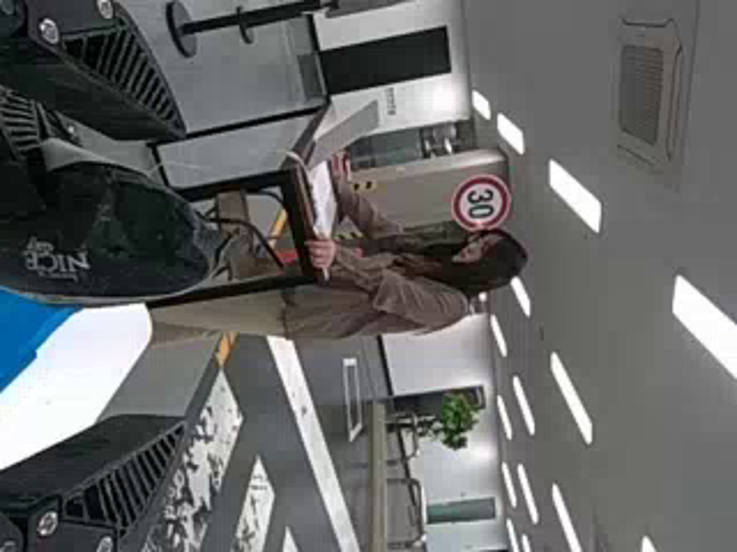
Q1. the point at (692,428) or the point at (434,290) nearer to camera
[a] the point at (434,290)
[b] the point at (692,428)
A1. a

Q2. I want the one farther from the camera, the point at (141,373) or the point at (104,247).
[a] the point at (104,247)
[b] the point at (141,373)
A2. b

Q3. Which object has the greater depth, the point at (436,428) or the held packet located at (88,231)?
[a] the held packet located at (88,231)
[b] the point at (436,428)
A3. b

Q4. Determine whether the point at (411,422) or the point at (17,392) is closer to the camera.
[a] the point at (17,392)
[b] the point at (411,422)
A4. a

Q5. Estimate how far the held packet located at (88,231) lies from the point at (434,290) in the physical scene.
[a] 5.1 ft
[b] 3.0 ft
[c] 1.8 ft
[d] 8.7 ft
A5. a

